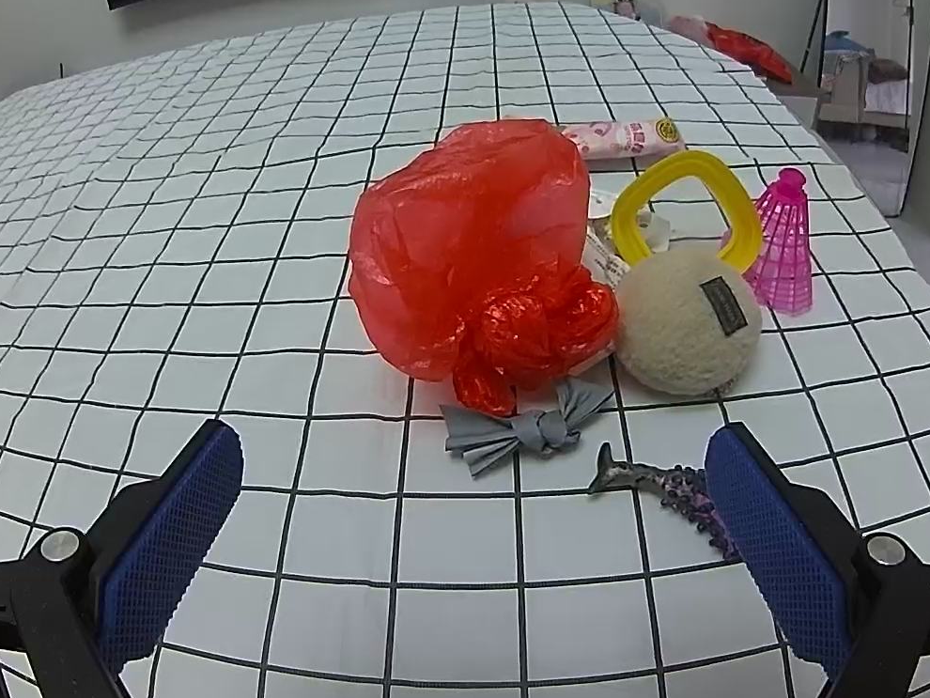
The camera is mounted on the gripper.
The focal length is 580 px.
Measuring x from the photo's centre, increasing to the left, is the beige round plush's horizontal error negative or positive?
A. positive
B. negative
=> B.
Dragging the beige round plush to the left in the image: away from the centre or toward the centre?
A. toward the centre
B. away from the centre
=> A.
